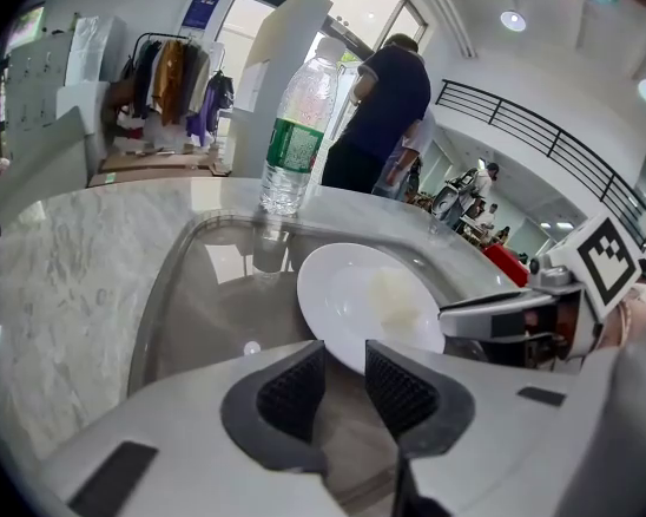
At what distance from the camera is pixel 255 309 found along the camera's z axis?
13.0 cm

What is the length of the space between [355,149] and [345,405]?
3.373ft

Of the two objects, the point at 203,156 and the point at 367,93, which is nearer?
the point at 367,93

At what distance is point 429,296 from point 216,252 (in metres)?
0.218

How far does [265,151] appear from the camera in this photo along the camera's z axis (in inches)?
52.58

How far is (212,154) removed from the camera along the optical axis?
1.859m

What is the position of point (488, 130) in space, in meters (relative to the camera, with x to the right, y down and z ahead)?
(3.550, -2.822, 2.320)

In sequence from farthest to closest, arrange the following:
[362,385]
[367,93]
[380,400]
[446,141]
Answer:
1. [446,141]
2. [367,93]
3. [362,385]
4. [380,400]

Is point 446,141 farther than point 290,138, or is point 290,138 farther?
point 446,141

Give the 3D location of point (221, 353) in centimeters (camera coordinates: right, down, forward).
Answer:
(-6.4, 5.9, 9.8)

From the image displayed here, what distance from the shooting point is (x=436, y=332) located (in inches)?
5.65

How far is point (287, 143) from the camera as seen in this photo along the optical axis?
181 millimetres

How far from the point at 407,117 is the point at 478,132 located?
399.3 cm

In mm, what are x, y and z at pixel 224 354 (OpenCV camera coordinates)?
(-62, 60, 98)

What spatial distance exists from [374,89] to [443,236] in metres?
0.795

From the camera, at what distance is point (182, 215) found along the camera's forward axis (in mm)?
176

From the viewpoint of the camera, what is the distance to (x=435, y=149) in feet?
13.234

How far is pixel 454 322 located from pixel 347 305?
103 millimetres

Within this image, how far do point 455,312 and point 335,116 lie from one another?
4293mm

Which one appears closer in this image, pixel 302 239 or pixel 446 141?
pixel 302 239

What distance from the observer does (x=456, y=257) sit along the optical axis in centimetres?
39.1

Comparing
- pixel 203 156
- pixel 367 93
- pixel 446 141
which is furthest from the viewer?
pixel 446 141

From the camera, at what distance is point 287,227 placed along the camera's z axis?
228 millimetres
